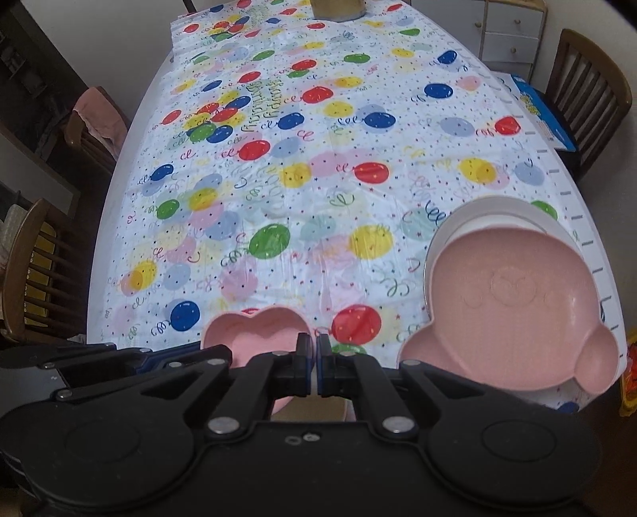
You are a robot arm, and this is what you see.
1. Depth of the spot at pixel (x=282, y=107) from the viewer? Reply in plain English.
The spot at pixel (x=282, y=107) lies at roughly 17.3 in from the camera.
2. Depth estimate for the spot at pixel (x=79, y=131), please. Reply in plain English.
Looking through the camera, the spot at pixel (x=79, y=131) is about 29.2 in away.
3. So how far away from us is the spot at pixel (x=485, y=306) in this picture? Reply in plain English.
The spot at pixel (x=485, y=306) is at a depth of 9.8 in.
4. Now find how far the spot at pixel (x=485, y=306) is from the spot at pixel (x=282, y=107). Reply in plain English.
The distance from the spot at pixel (x=282, y=107) to the spot at pixel (x=485, y=306) is 16.6 in.
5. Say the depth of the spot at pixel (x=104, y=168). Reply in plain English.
The scene depth at the spot at pixel (x=104, y=168) is 33.1 in.
